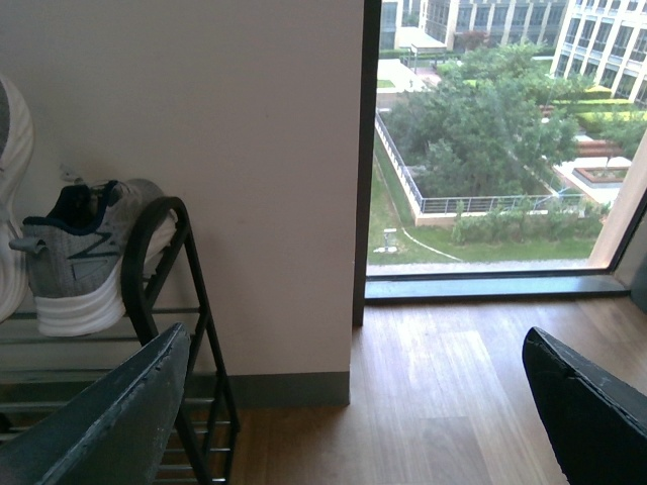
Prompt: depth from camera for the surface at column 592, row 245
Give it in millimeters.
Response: Approximately 1110 mm.

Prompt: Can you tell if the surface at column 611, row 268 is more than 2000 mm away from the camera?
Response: No.

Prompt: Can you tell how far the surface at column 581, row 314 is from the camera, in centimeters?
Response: Approximately 110.3 cm.

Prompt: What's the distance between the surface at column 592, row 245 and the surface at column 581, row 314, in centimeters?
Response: Approximately 19.6 cm.

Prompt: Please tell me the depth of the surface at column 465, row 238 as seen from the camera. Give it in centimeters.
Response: Approximately 106.7 cm.

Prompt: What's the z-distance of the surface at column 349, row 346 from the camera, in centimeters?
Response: Approximately 77.5 cm.

